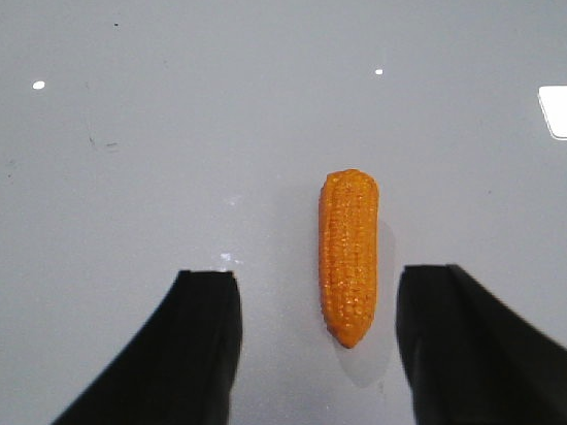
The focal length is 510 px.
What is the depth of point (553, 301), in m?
0.357
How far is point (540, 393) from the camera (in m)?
0.073
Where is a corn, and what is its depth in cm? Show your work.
Pixel: (349, 194)
Opposite edges: (346, 347), (349, 169)
Span in pixels = √((349 − 346)² + (347 − 169)²) = 178 px
Real span ≈ 13.1 cm
Depth = focal length × real span ÷ span in pixels = 510 × 13.1 ÷ 178 = 37.5 cm
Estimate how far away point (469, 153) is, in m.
0.455
